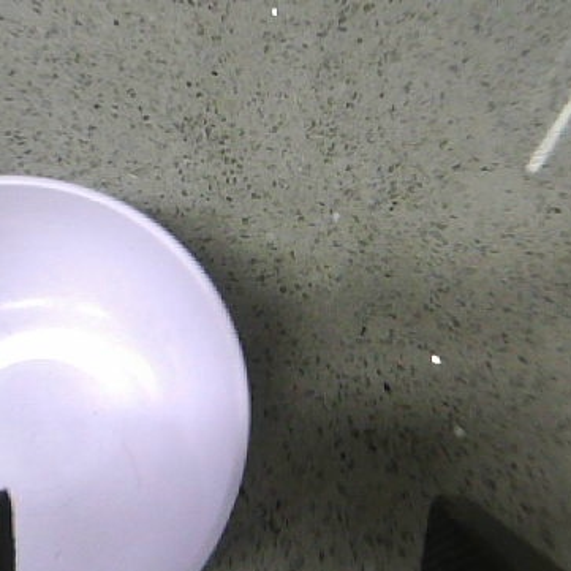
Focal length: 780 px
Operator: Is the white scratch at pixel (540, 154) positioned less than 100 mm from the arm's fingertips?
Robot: No.
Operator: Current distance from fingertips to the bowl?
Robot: Approximately 157 mm.
